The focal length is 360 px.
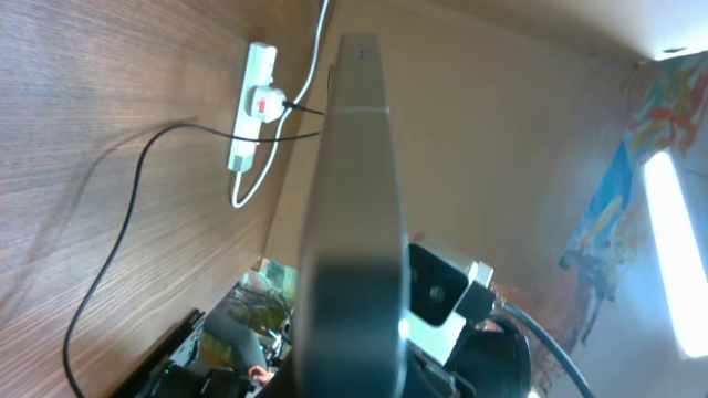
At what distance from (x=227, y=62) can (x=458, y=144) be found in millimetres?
615

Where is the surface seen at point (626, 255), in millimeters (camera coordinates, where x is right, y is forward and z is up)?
(1857, 2424, -381)

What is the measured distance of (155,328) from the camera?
0.52 meters

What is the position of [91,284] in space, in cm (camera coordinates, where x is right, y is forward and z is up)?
(-26.1, 35.2, -8.4)

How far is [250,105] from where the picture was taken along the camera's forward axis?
524 mm

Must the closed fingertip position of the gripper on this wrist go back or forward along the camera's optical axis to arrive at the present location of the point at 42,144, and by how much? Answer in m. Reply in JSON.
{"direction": "forward", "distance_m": 0.156}

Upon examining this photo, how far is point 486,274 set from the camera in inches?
8.55

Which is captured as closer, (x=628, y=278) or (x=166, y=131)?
(x=166, y=131)

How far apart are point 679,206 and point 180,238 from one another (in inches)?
93.98

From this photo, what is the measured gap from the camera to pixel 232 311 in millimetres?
2367

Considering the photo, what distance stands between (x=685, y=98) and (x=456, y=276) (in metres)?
2.88

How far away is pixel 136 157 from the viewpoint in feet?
1.16

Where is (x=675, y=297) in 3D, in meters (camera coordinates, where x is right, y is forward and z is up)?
(1.566, 1.734, -0.478)

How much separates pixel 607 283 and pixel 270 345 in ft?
7.61

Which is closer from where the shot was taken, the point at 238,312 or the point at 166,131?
the point at 166,131

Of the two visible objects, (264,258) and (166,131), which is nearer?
(166,131)

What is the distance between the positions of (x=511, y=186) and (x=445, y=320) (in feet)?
2.66

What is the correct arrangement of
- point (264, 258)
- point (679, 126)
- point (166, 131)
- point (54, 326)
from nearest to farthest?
point (54, 326) < point (166, 131) < point (264, 258) < point (679, 126)

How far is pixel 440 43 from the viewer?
842mm

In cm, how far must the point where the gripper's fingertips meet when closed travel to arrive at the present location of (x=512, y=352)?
22.2

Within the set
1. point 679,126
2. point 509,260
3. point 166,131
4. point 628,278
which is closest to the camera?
point 166,131

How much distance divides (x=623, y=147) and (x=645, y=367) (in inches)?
57.19

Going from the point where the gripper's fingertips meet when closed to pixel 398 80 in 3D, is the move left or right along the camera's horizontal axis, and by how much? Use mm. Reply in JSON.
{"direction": "right", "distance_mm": 108}

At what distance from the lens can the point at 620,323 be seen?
2.53 m

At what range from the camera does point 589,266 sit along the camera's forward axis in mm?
2472

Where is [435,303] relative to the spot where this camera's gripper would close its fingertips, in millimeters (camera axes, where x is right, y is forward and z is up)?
(47, 111, -26)

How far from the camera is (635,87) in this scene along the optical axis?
84.0 cm
